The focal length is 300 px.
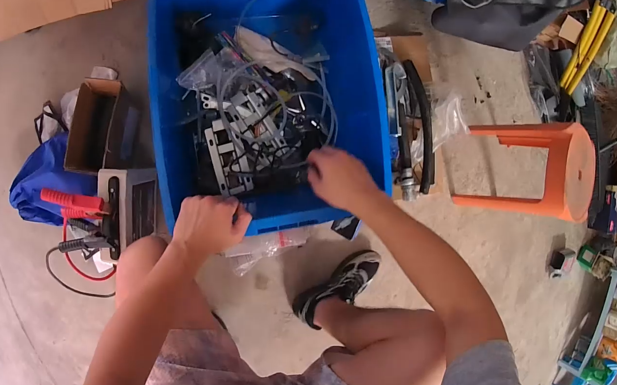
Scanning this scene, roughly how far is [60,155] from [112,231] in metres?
0.33

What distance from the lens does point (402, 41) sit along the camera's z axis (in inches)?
33.98

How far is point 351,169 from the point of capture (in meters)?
0.50

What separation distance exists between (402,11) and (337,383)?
1.12 metres

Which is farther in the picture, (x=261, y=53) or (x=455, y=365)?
(x=261, y=53)

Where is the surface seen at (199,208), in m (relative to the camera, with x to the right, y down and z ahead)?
(-0.167, 0.026, 0.444)

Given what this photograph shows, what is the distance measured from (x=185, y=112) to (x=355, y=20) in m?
0.47

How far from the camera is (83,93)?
50.2 cm

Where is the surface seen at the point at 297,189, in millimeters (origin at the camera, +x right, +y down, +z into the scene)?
(-29, -7, 796)

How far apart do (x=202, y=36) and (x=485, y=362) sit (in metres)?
0.89

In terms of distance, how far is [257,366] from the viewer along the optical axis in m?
0.88

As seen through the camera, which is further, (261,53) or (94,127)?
(261,53)

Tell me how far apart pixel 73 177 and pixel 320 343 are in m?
0.91

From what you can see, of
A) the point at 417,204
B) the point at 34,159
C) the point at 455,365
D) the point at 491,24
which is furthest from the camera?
the point at 417,204

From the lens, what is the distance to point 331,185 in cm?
49.7

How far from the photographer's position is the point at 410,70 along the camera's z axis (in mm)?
821

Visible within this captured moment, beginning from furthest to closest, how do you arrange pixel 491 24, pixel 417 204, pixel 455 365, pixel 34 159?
pixel 417 204 > pixel 491 24 > pixel 34 159 > pixel 455 365

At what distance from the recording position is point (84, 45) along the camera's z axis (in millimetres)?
618

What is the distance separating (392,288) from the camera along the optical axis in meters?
0.99

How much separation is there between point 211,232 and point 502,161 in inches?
48.50

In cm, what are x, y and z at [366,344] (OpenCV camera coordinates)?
(11.4, 28.3, 50.4)

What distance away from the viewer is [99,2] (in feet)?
1.18

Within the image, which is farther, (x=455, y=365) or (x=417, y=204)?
(x=417, y=204)
